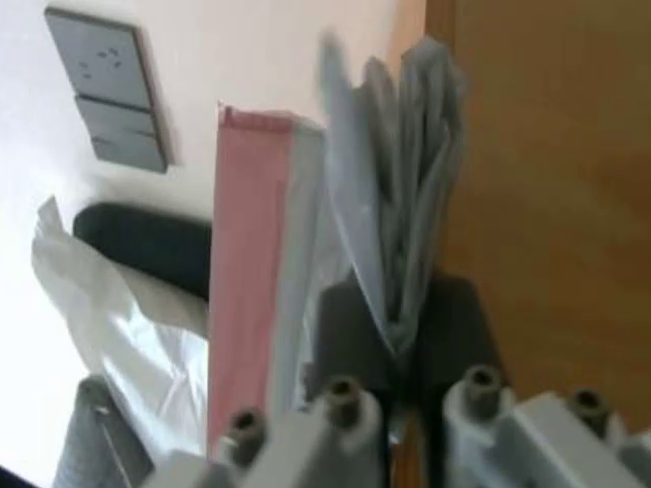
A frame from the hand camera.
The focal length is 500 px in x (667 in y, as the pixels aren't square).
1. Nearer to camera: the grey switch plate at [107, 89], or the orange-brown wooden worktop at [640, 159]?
the orange-brown wooden worktop
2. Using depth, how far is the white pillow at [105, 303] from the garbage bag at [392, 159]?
70.8 cm
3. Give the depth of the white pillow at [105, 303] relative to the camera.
73.7 cm
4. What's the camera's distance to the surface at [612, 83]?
21.0 cm
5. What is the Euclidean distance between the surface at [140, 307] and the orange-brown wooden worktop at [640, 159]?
64.8 cm
